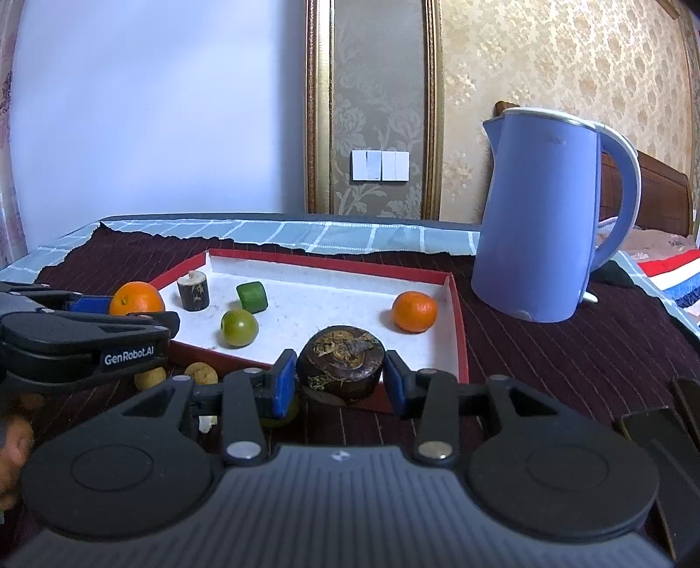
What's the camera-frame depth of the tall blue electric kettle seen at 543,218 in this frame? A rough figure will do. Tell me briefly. Close to 290 millimetres.
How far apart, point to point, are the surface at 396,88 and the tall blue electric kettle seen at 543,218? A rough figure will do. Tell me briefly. 742 millimetres
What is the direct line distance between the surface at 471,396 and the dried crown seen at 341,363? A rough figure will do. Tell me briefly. roughly 58 millimetres
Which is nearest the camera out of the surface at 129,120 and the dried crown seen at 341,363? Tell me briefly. The dried crown seen at 341,363.
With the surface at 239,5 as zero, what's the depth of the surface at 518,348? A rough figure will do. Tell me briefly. Approximately -466 millimetres.
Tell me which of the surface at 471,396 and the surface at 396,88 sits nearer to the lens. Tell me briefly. The surface at 471,396.
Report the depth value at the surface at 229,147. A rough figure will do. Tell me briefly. Roughly 940 millimetres.
